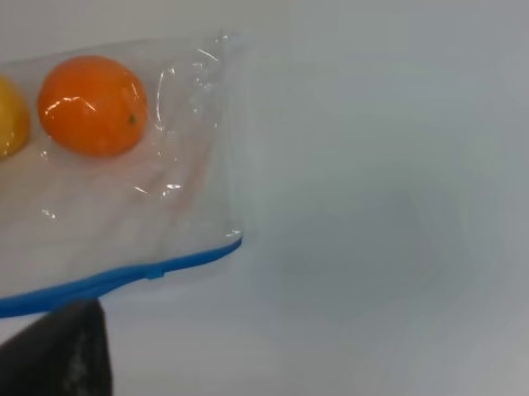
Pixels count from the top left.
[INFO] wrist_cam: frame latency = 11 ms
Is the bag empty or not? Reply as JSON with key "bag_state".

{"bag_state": "not empty"}

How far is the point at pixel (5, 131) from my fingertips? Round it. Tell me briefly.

I'd put it at 0.44 meters.

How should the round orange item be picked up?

Grip it gently around its sides through the thin plastic, so that neither is damaged.

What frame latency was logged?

11 ms

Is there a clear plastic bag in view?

Yes, a clear plastic bag lies on the left.

